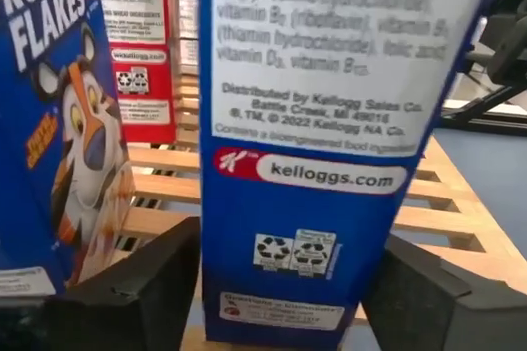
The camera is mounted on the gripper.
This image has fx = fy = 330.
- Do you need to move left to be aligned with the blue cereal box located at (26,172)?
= yes
